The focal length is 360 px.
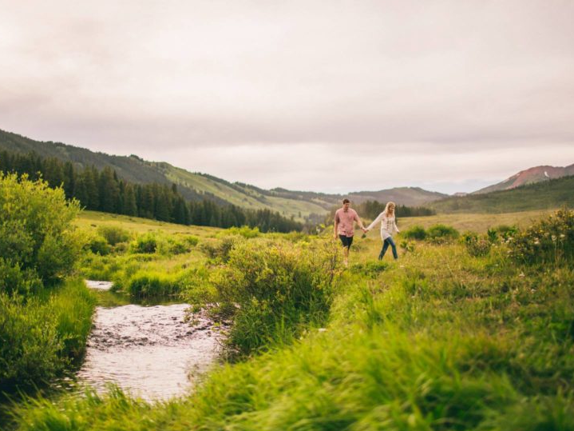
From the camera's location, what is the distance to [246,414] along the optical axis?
440 cm

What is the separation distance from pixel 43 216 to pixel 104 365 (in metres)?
8.11

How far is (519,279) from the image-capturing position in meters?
7.79

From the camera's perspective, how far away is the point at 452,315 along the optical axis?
6057 millimetres

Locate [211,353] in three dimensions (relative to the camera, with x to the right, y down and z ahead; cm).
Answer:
(-202, 372, 968)

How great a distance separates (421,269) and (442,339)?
584cm

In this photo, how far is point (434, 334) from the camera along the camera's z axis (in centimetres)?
507

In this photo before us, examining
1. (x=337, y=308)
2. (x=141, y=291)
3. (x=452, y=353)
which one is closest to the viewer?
(x=452, y=353)

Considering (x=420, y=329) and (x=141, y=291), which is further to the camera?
(x=141, y=291)

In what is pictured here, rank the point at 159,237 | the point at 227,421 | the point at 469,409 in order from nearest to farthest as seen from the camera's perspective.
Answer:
the point at 469,409 < the point at 227,421 < the point at 159,237

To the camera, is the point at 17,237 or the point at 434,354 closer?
the point at 434,354

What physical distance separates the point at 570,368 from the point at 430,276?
5271mm

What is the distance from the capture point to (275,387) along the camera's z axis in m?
4.84

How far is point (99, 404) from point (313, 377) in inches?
168

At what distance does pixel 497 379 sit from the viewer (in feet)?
11.7

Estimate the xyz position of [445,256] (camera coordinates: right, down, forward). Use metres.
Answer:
(5.16, 1.33, 11.93)

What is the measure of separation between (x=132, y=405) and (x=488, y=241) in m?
11.7

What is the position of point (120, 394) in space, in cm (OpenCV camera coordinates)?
(-294, 315, 630)

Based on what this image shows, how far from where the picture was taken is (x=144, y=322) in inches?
508

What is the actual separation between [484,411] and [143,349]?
9.40m

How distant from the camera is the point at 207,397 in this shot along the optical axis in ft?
17.9

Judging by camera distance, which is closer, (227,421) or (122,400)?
(227,421)

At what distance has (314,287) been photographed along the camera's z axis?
9.85 metres
